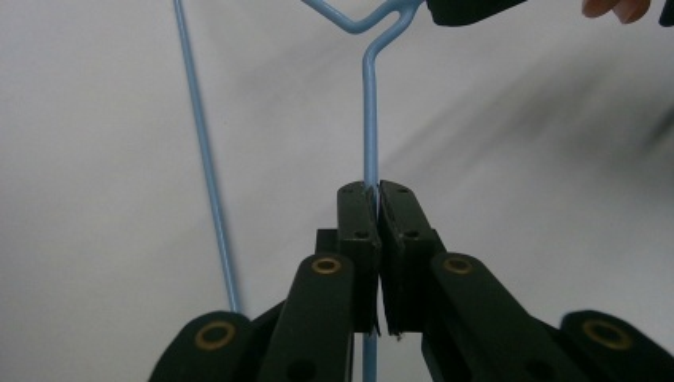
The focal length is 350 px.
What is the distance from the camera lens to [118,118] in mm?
181

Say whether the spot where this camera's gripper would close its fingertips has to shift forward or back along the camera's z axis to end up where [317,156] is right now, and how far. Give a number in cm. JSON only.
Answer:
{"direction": "forward", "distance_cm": 6.6}

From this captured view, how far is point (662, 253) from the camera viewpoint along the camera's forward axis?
167 millimetres

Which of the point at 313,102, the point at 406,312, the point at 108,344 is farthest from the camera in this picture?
the point at 313,102

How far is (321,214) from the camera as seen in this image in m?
0.17

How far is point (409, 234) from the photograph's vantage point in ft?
0.24

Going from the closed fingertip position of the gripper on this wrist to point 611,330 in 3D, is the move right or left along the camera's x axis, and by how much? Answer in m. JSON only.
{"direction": "right", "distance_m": 0.033}

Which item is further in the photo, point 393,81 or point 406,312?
point 393,81

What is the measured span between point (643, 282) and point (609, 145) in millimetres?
75

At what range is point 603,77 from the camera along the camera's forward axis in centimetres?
21.0

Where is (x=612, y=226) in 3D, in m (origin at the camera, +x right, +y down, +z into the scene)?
(0.140, 0.018, 0.172)

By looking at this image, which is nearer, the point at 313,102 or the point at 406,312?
the point at 406,312

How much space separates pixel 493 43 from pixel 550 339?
0.703 ft

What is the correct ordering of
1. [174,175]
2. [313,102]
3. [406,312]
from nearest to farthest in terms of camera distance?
[406,312]
[174,175]
[313,102]

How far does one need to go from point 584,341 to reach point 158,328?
0.15m

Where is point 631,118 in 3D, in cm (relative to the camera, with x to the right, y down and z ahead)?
(17.3, -4.2, 19.9)

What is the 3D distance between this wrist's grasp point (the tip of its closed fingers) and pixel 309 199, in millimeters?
61

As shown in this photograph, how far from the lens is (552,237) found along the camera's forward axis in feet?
0.55

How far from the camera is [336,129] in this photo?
0.18 metres

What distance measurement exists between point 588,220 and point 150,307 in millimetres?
212

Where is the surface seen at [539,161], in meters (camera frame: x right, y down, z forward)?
(0.110, -0.015, 0.184)

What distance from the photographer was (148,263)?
0.15m

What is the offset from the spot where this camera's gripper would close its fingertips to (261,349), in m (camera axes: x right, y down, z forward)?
(-0.023, 0.020, -0.054)

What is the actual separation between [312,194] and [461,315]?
0.12m

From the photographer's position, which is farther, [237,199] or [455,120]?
[455,120]

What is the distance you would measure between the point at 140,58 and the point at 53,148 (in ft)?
0.22

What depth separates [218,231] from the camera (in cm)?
16.0
